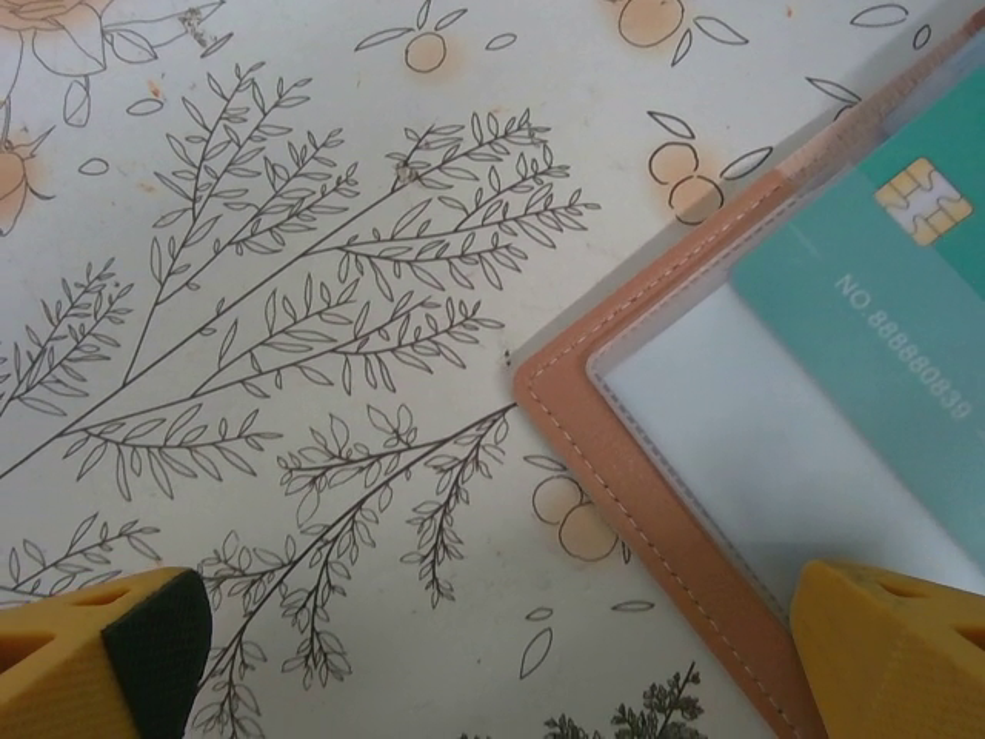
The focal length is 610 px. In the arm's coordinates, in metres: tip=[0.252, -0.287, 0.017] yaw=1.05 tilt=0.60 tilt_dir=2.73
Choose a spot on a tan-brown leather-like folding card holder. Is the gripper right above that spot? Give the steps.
Tan-brown leather-like folding card holder: pixel (724, 604)
Going straight down, the gripper lands at: (502, 582)
Offset right in the image ~ 0.036 m
Offset up in the image ~ -0.002 m
Image right, in the arm's axes = (cos(yaw), sin(yaw)) = (cos(1.05), sin(1.05)) = (0.498, 0.867)
Image up, in the arm's axes = (-sin(yaw), cos(yaw)) = (-0.867, 0.498)
Move = offset right * image right + offset up * image up = 0.036 * (0.498, 0.867) + (-0.002) * (-0.867, 0.498) = (0.020, 0.030) m
Goal = tip + move = (0.252, -0.287) + (0.020, 0.030) = (0.272, -0.257) m
Distance to move = sqrt(0.020**2 + 0.030**2) = 0.036 m
Lined up (within 0.02 m)? 0.036 >= 0.02, so no
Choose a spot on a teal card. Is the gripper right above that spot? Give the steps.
Teal card: pixel (867, 285)
Going straight down, the gripper lands at: (502, 582)
Offset right in the image ~ 0.060 m
Offset up in the image ~ 0.047 m
Image right, in the arm's axes = (cos(yaw), sin(yaw)) = (cos(1.05), sin(1.05)) = (0.498, 0.867)
Image up, in the arm's axes = (-sin(yaw), cos(yaw)) = (-0.867, 0.498)
Move = offset right * image right + offset up * image up = 0.060 * (0.498, 0.867) + 0.047 * (-0.867, 0.498) = (-0.011, 0.075) m
Goal = tip + move = (0.252, -0.287) + (-0.011, 0.075) = (0.241, -0.212) m
Distance to move = sqrt((-0.011)**2 + 0.075**2) = 0.076 m
Lined up (within 0.02 m)? 0.076 >= 0.02, so no
